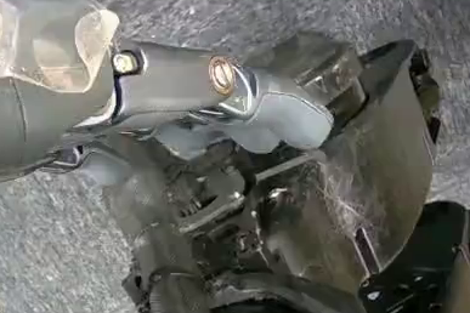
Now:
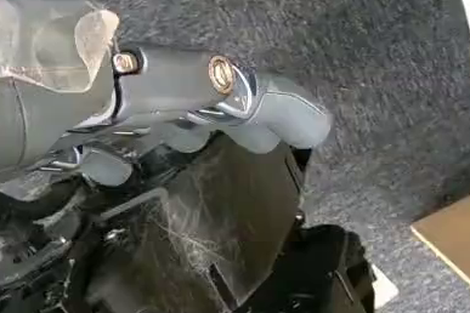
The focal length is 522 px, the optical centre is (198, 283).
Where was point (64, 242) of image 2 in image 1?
[239, 196]
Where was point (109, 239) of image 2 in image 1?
[274, 197]
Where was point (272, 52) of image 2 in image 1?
[381, 26]
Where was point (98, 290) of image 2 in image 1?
[274, 243]
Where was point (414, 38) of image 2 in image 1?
out of view
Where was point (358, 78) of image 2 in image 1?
out of view
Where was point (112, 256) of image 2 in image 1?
[281, 213]
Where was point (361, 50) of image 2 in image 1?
out of view
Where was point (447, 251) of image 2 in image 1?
out of view
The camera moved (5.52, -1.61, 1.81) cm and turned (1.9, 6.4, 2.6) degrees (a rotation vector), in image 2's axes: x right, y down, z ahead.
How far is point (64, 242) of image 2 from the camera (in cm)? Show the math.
Same point in image 1: (239, 196)
Lens distortion: small
Corrected for the turn = (239, 196) rotated by (-1.9, -6.4, -2.6) degrees = (177, 213)
Parallax in x = 177 - 64 = 113 px
Pixels from centre = 177 - 198 = -21 px
Depth = (focal length * move right - pixels from centre * move ahead) / parallax = (522 * 5.52 - (-21) * 1.81) / 113 = (2881.44 - (-38.01)) / 113 = 2919.45 / 113 = 25.8 cm
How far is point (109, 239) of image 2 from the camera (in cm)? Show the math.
Same point in image 1: (274, 197)
Lens distortion: small
Corrected for the turn = (274, 197) rotated by (-1.9, -6.4, -2.6) degrees = (211, 213)
Parallax in x = 211 - 109 = 102 px
Pixels from centre = 211 - 198 = 13 px
Depth = (focal length * move right - pixels from centre * move ahead) / parallax = (522 * 5.52 - 13 * 1.81) / 102 = (2881.44 - 23.53) / 102 = 2857.91 / 102 = 28.0 cm
